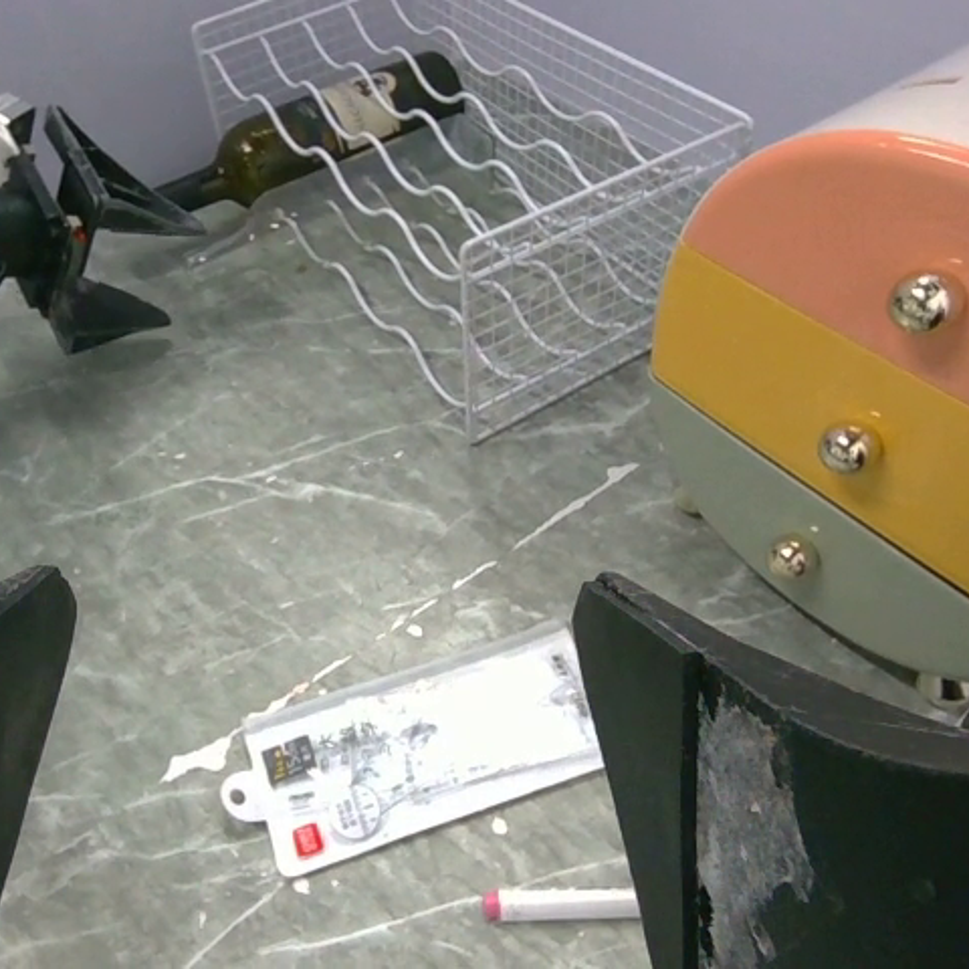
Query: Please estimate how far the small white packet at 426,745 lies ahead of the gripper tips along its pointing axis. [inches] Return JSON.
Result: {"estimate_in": 3.8}
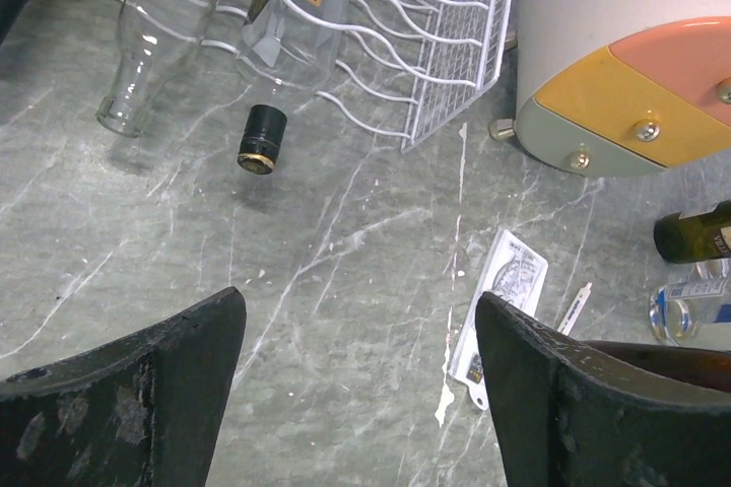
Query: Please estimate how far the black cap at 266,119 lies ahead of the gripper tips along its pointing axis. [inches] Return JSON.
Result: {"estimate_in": 7.9}
